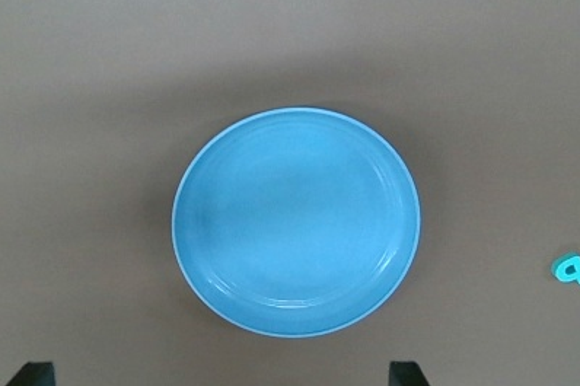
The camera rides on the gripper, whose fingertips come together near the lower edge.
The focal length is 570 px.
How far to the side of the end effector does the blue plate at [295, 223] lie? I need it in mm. right by 39 mm
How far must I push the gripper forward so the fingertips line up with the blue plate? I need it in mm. ~304 mm
